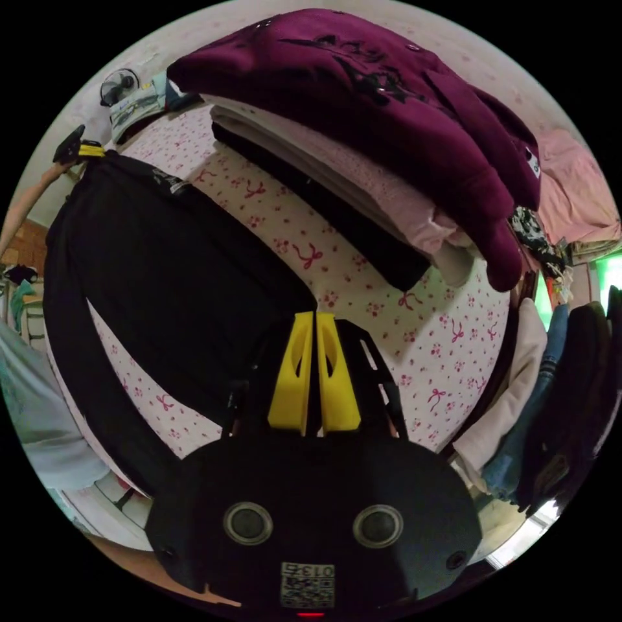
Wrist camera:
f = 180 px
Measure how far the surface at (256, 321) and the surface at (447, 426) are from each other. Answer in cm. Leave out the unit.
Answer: 27.6
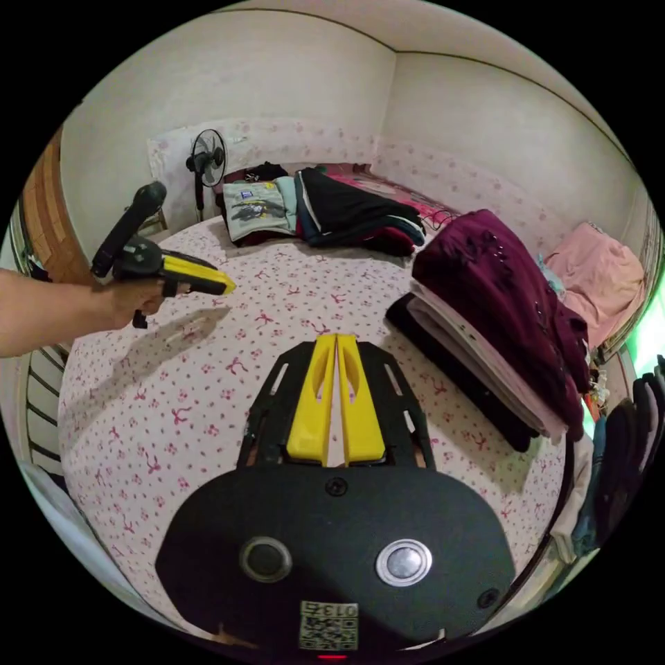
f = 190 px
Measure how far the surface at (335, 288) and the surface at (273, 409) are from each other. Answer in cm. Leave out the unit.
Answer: 31.8
